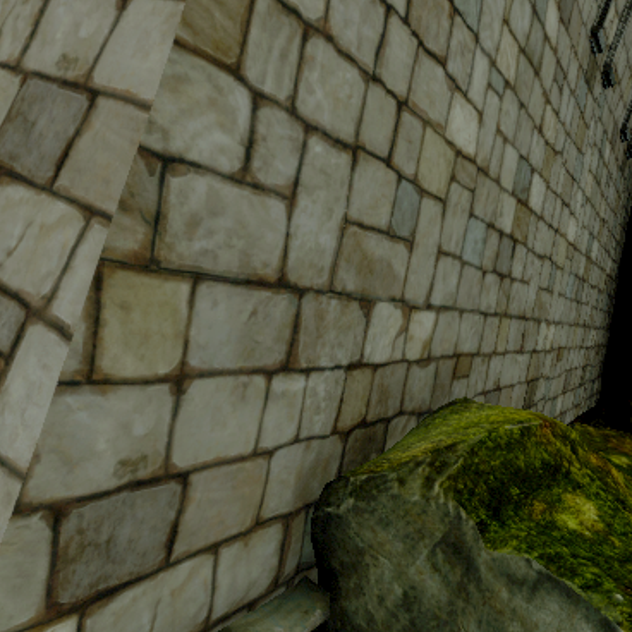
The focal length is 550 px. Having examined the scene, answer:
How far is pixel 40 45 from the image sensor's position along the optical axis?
2.15m

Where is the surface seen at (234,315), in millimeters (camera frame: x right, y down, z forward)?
(-294, -7, 2155)

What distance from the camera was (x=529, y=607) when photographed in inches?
69.0

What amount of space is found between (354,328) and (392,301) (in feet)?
1.28

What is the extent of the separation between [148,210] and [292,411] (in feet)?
3.84

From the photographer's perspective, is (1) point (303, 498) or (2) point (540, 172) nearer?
(1) point (303, 498)

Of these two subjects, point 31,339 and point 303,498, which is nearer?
point 31,339

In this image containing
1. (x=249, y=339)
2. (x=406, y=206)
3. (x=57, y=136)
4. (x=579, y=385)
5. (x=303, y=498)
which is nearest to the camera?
(x=57, y=136)

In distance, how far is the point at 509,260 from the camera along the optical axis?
4.75 meters

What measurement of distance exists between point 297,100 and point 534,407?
5.71 metres

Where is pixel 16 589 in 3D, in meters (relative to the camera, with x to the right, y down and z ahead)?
(-0.83, 0.77, 1.71)

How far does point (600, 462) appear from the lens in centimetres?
270

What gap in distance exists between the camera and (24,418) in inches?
67.6

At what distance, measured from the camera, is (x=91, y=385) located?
5.76ft

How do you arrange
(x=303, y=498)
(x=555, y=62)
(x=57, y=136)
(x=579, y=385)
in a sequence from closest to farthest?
(x=57, y=136), (x=303, y=498), (x=555, y=62), (x=579, y=385)

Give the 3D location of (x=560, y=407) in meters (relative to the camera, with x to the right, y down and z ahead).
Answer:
(3.82, 1.42, 8.14)

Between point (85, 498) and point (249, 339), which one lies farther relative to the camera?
point (249, 339)

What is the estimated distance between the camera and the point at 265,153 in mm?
2100

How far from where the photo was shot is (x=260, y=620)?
2558 mm

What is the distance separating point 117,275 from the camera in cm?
174

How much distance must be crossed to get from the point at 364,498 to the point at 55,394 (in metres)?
1.40

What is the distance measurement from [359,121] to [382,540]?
1.89m

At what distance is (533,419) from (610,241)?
26.7 feet
